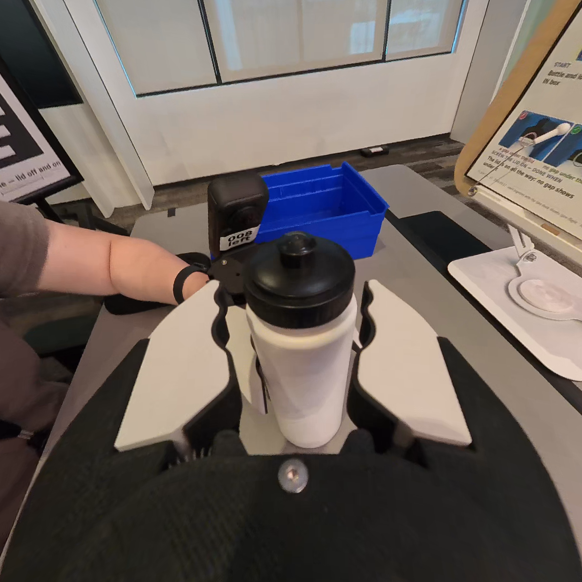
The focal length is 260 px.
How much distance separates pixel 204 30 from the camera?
2.079 m

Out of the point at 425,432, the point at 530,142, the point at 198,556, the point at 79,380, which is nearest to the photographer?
the point at 198,556

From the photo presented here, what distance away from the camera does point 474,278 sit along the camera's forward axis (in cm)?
40.5

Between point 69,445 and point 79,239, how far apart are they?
0.416m

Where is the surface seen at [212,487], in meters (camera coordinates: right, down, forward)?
(-0.015, 0.037, 0.048)

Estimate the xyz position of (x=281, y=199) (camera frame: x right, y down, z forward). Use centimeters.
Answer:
(-2.0, -19.6, 56.2)

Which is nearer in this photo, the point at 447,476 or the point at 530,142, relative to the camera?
the point at 447,476

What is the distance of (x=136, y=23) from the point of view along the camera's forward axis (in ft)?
6.501

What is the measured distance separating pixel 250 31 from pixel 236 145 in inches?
32.87

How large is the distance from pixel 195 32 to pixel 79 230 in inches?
102.63

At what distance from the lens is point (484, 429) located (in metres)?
0.060

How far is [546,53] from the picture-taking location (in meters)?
0.277

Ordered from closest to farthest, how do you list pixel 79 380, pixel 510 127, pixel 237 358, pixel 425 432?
pixel 425 432 < pixel 237 358 < pixel 510 127 < pixel 79 380

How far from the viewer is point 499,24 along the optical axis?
2.236 meters

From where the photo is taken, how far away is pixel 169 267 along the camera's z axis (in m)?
0.384

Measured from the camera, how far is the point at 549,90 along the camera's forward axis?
27.3 cm

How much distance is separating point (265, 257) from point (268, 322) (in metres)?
0.035

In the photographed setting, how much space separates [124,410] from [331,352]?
0.353 feet

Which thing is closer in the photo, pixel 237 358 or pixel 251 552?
pixel 251 552

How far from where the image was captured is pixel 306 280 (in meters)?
0.126

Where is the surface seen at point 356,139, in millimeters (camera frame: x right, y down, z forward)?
(711, -1635, 2812)

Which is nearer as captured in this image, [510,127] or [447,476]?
[447,476]

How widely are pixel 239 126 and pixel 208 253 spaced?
2.480m
